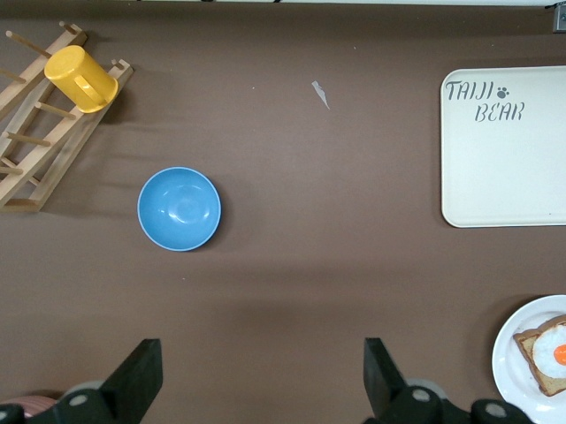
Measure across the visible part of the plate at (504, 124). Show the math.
Real size ≈ 26.5 cm
Edge pixels: (503, 68), (504, 226)
Apparent size = √((504 − 503)² + (226 − 68)²) = 158 px
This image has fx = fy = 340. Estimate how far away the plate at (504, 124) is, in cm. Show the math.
Depth = focal length × real size ÷ apparent size = 340 × 26.5 ÷ 158 = 57.0 cm
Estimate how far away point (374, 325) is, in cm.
59.4
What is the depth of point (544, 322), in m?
0.574
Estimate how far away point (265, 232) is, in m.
0.593
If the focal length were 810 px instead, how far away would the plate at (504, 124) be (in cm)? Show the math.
Depth = focal length × real size ÷ apparent size = 810 × 26.5 ÷ 158 = 135.9 cm
